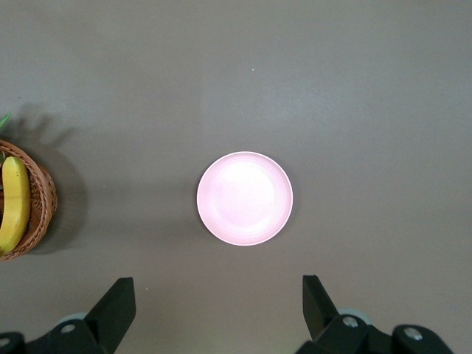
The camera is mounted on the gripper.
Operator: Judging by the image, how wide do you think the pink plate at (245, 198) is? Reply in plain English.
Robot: It's about 197 mm across.
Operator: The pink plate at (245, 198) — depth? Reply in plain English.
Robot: Its depth is about 602 mm.
